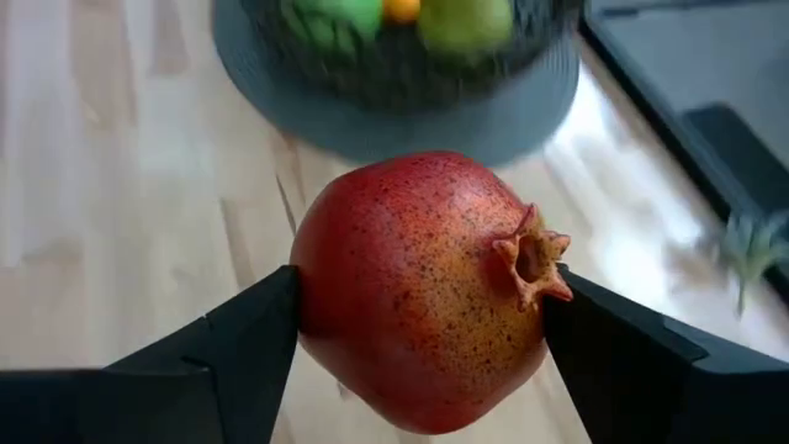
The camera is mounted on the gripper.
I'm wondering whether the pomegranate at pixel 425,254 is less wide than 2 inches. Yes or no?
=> No
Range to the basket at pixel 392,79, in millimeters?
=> 293 millimeters, roughly.
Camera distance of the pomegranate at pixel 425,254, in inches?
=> 3.5 inches, roughly.
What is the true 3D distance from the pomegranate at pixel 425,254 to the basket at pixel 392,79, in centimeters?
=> Close to 23.2 centimeters.
